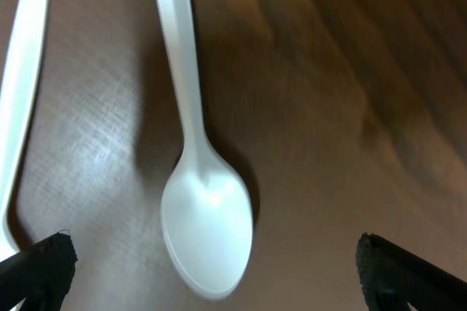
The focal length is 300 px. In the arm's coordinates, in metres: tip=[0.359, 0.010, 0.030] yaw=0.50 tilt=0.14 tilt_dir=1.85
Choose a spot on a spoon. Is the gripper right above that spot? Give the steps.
Spoon: pixel (206, 214)
Where the gripper would land: (207, 202)
Gap right in the picture ≈ 0.000 m
Gap up in the picture ≈ -0.006 m
Picture right, in the arm's axes = (cos(yaw), sin(yaw)) = (cos(0.50), sin(0.50)) = (0.878, 0.479)
Picture up, in the arm's axes = (-sin(yaw), cos(yaw)) = (-0.479, 0.878)
Move = gap right × picture right + gap up × picture up = 0.000 × (0.878, 0.479) + (-0.006) × (-0.479, 0.878) = (0.003, -0.005) m
New position = tip + move = (0.359, 0.010) + (0.003, -0.005) = (0.362, 0.005) m
Distance to move = √(0.003² + (-0.005)²) = 0.006 m
Lined up (within 0.02 m)? 0.006 < 0.02, so yes
